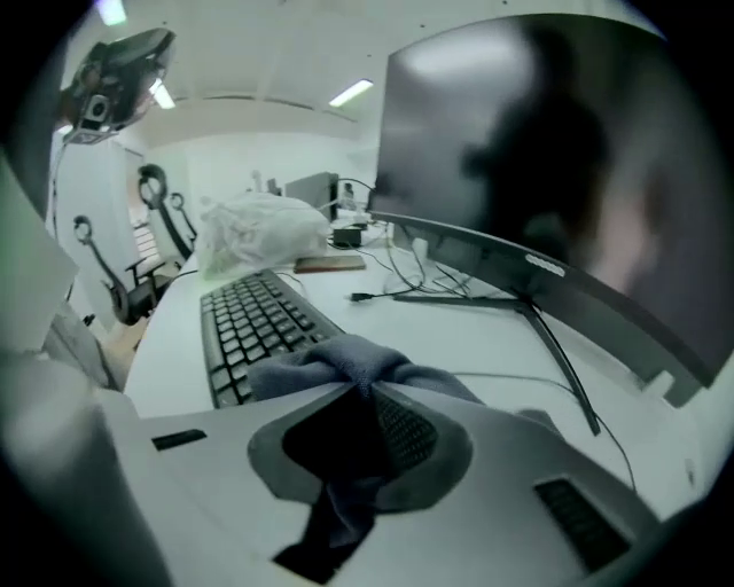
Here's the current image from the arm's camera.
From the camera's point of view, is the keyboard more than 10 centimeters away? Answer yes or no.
yes
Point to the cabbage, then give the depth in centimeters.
cabbage not visible
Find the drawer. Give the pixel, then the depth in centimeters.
can't see any drawer
